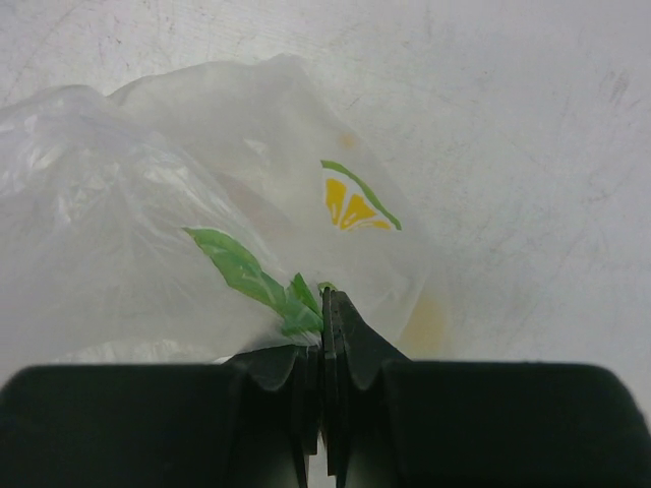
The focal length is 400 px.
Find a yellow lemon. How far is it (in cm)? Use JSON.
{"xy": [353, 205], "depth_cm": 32.0}
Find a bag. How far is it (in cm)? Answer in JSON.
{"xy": [181, 210], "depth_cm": 29.9}
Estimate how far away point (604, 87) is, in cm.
32.4
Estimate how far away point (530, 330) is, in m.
0.341
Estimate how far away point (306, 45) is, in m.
0.303
